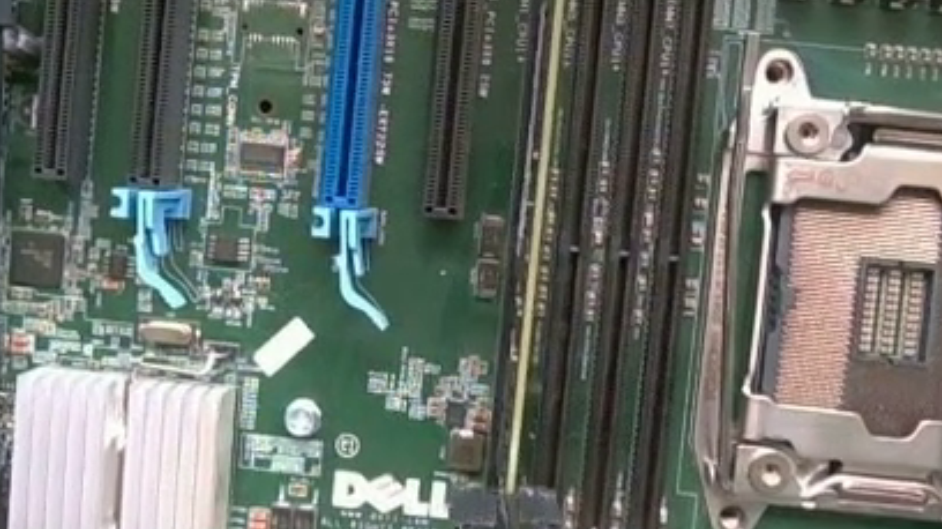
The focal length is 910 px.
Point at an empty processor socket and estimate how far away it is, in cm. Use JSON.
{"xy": [894, 301], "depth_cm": 18.7}
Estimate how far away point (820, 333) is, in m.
0.188
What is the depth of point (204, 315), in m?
0.196
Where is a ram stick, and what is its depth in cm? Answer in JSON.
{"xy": [532, 179], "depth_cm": 19.1}
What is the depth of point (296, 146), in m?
0.195
